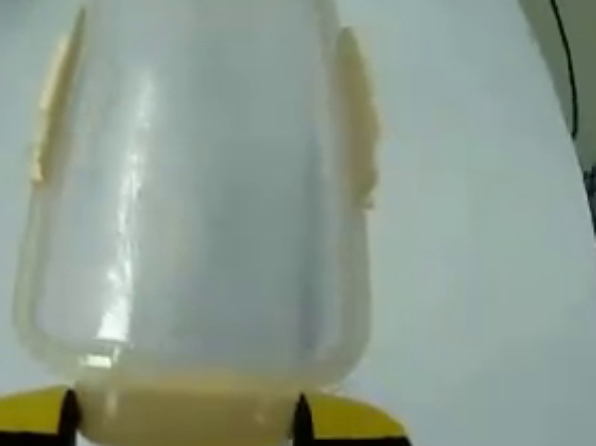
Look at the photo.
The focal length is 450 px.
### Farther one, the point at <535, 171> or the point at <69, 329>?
The point at <535, 171>.

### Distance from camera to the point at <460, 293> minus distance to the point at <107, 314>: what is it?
16.6 centimeters.

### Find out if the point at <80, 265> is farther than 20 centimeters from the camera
No.

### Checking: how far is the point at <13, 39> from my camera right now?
36.0 centimeters.

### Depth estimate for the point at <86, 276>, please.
12.1 centimeters.

